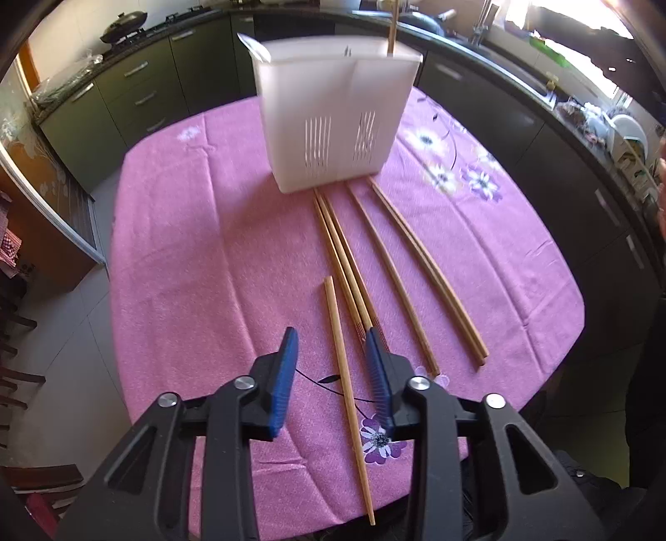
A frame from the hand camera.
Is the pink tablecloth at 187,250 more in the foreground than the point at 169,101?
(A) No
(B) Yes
(B)
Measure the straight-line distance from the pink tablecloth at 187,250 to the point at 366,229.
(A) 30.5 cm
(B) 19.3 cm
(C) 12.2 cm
(B)
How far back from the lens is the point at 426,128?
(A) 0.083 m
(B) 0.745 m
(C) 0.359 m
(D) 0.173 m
(C)
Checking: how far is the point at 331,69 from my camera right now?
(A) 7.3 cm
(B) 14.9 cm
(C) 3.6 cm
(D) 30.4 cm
(B)
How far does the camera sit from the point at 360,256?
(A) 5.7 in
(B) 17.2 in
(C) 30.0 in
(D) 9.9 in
(D)
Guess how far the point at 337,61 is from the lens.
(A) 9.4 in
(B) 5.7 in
(B)
